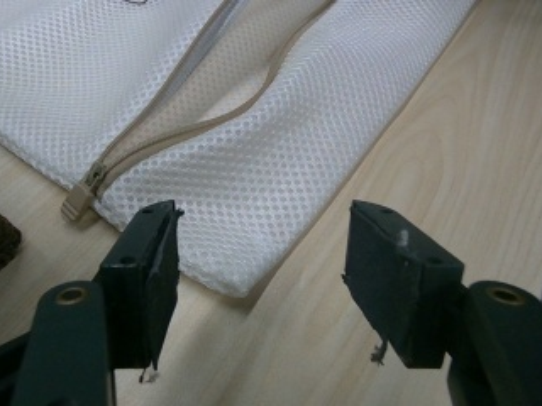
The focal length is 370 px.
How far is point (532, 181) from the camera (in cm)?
17.2
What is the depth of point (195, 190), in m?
0.164
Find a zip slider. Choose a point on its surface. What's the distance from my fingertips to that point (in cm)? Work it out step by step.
Where the fingertips would meet: at (265, 227), depth ≈ 11.4 cm
Zip slider: at (80, 198), depth ≈ 15.4 cm
Ahead = object depth - fingertip depth = 15.4 - 11.4 = 4.0 cm
Right of the fingertips ≈ -7.4 cm
Down from the fingertips ≈ -0.9 cm
Total distance = √(ahead² + right² + down²) = √(4.0² + (-7.4)² + (-0.9)²) = 8.5 cm
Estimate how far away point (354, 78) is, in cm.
20.0
